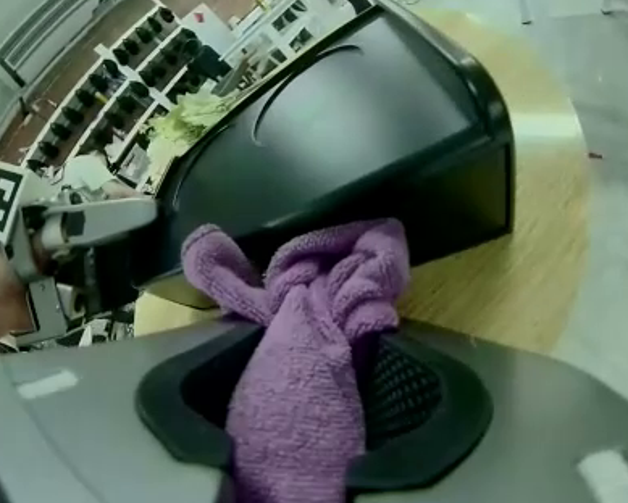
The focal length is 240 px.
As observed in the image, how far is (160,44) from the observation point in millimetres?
2015

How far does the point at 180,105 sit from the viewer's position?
35.7 centimetres

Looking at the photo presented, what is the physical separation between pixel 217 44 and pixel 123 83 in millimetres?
1434

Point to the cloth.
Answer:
(305, 332)

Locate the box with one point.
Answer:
(344,149)

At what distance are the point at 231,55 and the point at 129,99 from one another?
1.62 meters

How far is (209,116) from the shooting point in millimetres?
347

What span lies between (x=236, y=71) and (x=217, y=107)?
146.2 centimetres

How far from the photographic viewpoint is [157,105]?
2322mm

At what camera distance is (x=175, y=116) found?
0.36 meters

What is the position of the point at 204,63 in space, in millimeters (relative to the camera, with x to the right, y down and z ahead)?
(-1279, -2028, 2048)

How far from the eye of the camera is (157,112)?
7.735 feet

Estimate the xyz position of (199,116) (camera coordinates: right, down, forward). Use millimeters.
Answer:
(-205, -225, 356)

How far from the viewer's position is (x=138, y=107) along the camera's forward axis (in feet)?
7.17

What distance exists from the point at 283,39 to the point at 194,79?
6.566 feet

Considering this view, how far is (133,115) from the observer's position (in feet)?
7.18
